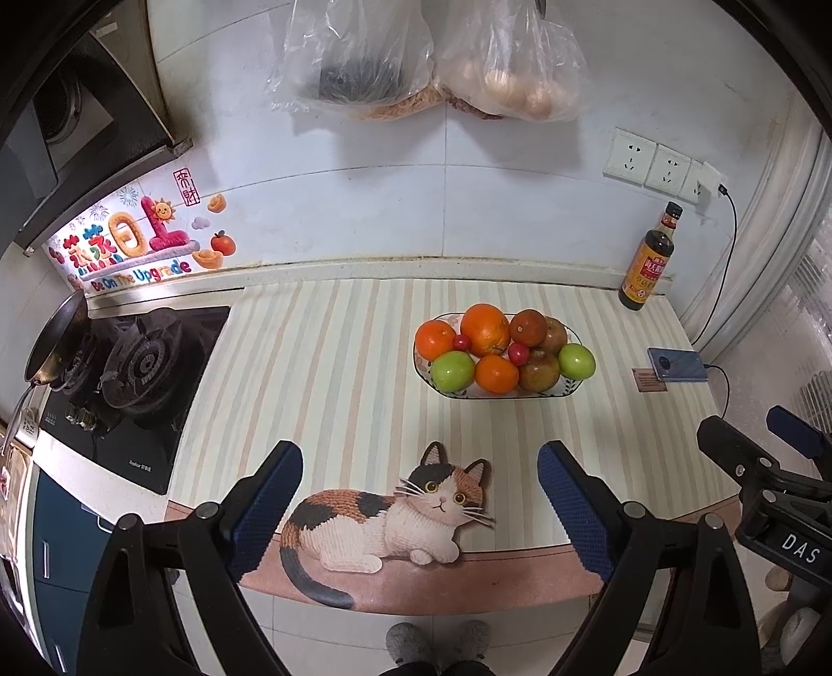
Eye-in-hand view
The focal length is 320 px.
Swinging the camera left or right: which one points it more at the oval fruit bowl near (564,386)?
right
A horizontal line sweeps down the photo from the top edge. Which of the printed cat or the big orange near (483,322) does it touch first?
the big orange
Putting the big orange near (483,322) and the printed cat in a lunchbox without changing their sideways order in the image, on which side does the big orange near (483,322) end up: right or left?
right
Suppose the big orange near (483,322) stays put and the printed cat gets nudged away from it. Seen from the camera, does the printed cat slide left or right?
left
